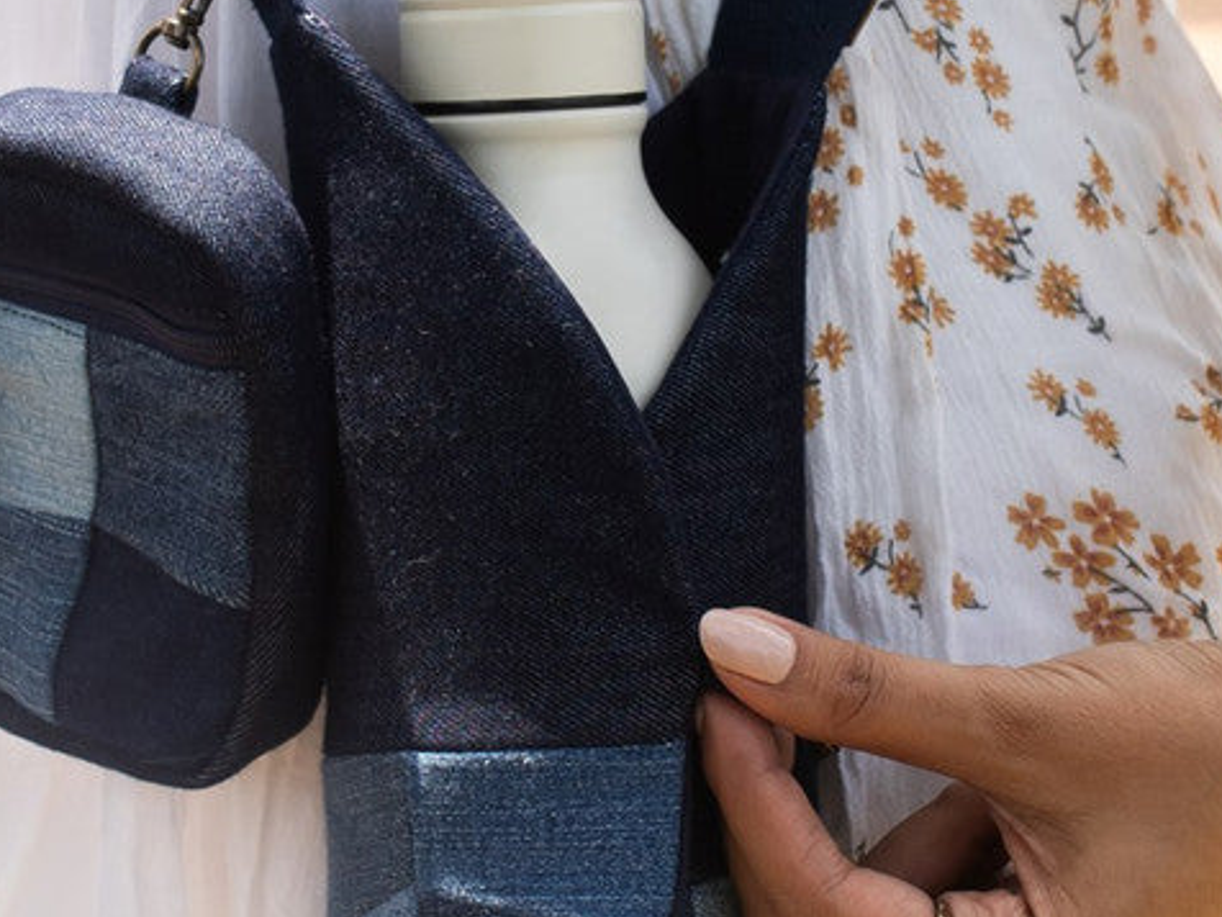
What's the range from the camera to the white water bottle?
Answer:
roughly 0.646 meters
So how far away from us is the small denim pouch in this picture?
Answer:
roughly 0.650 meters
Measure the straight-line distance from the small denim pouch at (x=109, y=430) to the white water bottle at (x=558, y=124).
Answer:
roughly 0.098 meters
What is the depth value of the bottle lid?
Answer:
roughly 0.641 meters
Give me the range from the camera to the surface at (x=78, y=440).
Answer:
roughly 0.657 meters
Estimate depth: the surface at (x=540, y=14).
Answer:
roughly 0.640 meters
What's the z-distance of the surface at (x=517, y=779) from the camera?
Answer:
roughly 0.624 meters
